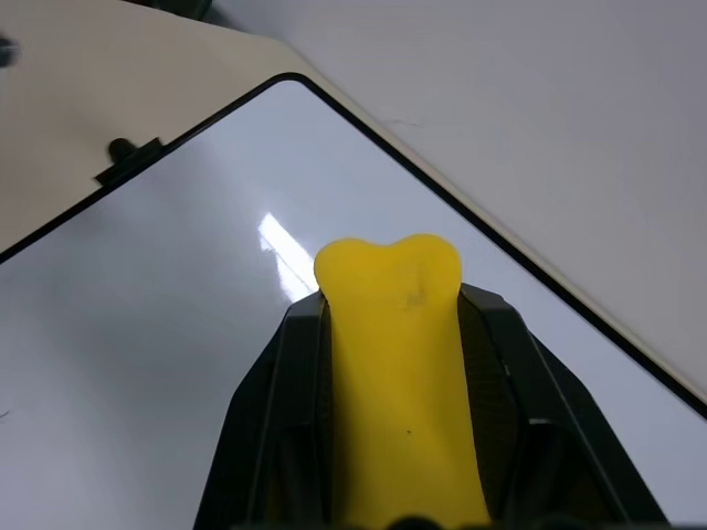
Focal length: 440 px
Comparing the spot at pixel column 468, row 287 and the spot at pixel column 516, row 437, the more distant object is the spot at pixel column 468, row 287.
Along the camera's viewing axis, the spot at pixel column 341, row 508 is eight centimetres out.
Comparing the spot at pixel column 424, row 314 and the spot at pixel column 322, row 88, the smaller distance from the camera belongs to the spot at pixel column 424, row 314.
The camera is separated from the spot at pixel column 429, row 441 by eight centimetres.
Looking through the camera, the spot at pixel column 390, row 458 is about eight centimetres away.
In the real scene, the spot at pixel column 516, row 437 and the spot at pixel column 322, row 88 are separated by nineteen centimetres, point to point.
